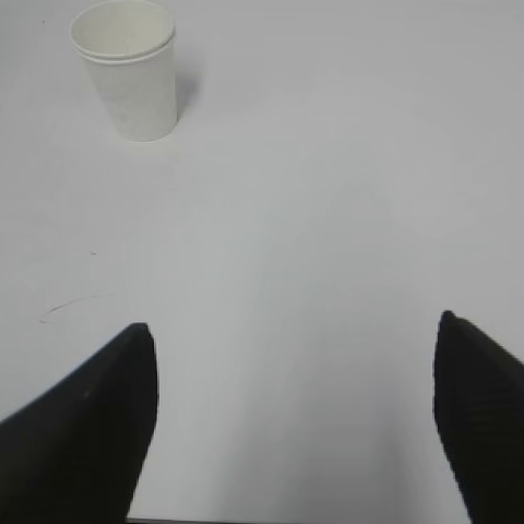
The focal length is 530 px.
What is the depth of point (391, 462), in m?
0.31
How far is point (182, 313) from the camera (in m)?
0.36
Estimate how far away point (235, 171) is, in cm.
43.5
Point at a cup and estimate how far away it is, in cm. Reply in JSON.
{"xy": [122, 37], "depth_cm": 44.0}
